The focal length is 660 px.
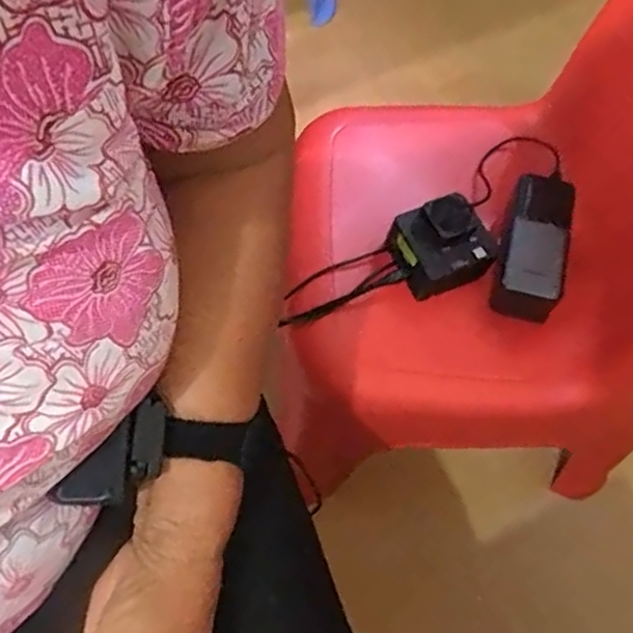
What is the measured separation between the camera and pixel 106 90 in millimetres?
194

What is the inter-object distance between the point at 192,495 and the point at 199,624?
5.7 centimetres

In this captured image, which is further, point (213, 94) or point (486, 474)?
point (486, 474)

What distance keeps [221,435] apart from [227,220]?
0.104 meters

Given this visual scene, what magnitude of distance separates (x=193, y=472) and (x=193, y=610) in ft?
0.198

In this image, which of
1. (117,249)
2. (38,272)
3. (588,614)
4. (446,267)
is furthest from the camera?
(588,614)

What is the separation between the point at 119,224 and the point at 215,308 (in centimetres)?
9.4

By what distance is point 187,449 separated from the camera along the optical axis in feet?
1.023

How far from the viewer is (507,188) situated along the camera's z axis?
64.0 cm

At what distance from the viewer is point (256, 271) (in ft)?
1.091

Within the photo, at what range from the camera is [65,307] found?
0.218m

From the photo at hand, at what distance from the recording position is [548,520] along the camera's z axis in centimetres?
83.0

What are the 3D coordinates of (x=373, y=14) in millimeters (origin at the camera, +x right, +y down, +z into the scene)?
(112, -598, 1307)

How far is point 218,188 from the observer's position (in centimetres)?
31.5

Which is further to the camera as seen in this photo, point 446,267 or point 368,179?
point 368,179

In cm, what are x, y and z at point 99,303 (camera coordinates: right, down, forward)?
(-7.5, -0.4, 22.7)

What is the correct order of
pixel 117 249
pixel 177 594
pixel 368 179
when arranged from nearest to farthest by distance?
pixel 117 249 → pixel 177 594 → pixel 368 179

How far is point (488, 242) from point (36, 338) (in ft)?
1.540

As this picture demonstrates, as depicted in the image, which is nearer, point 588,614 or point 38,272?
point 38,272

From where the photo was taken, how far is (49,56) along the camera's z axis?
180 millimetres

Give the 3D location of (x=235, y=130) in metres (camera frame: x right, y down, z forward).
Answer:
(-0.035, -0.079, 0.281)

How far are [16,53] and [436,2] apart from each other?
4.103ft

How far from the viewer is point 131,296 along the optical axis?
238 millimetres
